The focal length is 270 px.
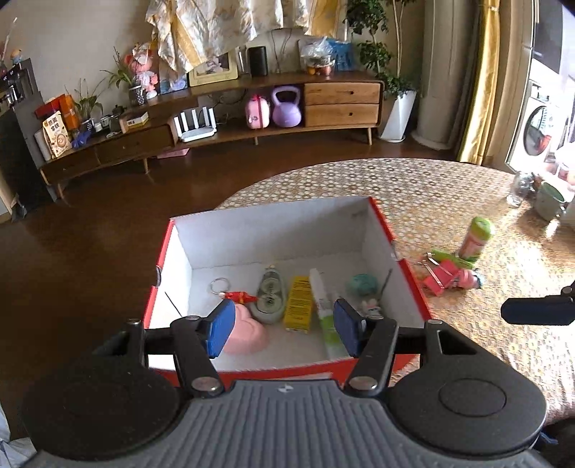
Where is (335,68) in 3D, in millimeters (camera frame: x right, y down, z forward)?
(325, -1143, 1512)

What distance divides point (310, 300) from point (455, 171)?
55.5cm

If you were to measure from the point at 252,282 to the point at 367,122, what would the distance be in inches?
60.98

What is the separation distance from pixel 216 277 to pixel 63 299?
1.11 meters

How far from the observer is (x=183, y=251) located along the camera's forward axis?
372mm

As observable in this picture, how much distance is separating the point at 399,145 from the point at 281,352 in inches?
69.97

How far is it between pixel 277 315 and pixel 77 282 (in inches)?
47.37

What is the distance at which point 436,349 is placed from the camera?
0.07m

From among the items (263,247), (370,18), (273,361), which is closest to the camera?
(273,361)

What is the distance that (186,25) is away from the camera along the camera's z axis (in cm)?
115.3

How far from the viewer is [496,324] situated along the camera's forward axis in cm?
29.7

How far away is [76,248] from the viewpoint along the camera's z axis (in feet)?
3.82

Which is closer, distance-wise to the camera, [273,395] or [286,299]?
[273,395]

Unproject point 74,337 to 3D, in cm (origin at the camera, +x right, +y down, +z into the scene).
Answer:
(-87.2, 39.6, 80.1)

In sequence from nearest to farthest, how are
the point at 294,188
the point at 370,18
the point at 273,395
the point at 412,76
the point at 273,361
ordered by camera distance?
the point at 273,395
the point at 273,361
the point at 294,188
the point at 370,18
the point at 412,76

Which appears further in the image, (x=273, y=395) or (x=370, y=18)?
(x=370, y=18)

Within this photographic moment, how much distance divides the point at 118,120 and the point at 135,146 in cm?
21.6

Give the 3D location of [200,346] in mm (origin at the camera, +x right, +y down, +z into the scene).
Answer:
(-27, 32, 76)

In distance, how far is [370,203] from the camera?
344 millimetres

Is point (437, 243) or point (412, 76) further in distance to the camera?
point (412, 76)

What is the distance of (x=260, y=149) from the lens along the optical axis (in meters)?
1.71

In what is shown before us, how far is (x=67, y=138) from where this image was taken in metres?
1.36

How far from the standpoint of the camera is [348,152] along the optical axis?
1.62m
